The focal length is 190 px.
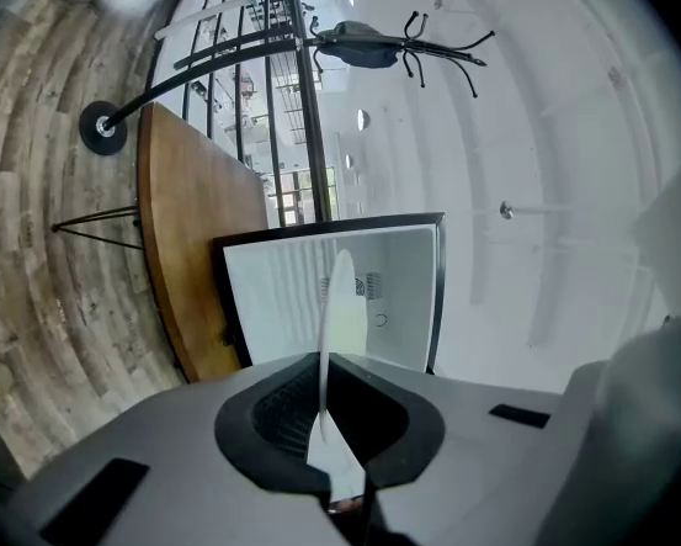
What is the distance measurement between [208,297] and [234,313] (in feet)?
0.285

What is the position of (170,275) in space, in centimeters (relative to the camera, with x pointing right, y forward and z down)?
(-34.4, 29.1, 0.8)

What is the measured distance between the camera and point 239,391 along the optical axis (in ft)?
0.204

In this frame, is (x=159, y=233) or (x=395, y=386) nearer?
(x=395, y=386)

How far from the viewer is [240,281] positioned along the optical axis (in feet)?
1.494

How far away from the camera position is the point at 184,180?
327 mm

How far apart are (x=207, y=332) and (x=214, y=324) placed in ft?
0.116

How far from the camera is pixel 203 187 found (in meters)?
0.408

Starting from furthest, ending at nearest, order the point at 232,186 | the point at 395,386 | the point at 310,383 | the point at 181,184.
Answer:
the point at 232,186, the point at 181,184, the point at 310,383, the point at 395,386

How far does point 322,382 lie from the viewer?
9.8 cm

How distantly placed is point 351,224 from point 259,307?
0.338 meters

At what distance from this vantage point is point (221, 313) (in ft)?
1.509

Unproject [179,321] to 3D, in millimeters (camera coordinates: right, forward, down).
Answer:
(-335, 303, 105)

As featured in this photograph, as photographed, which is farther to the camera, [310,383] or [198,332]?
[198,332]

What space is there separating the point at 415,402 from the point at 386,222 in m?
0.406

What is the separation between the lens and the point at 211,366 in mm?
379

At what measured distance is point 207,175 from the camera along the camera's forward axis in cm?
42.2
